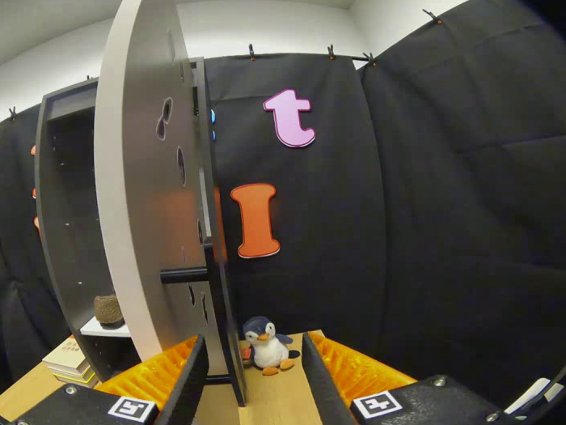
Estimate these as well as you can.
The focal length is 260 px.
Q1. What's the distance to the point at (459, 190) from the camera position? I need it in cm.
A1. I'd say 73.6 centimeters.

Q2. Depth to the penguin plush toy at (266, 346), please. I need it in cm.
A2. Its depth is about 69.5 centimeters.

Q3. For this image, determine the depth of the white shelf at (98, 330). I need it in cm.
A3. Looks like 39.8 centimeters.

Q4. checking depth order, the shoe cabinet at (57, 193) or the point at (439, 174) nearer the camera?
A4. The shoe cabinet at (57, 193), I think.

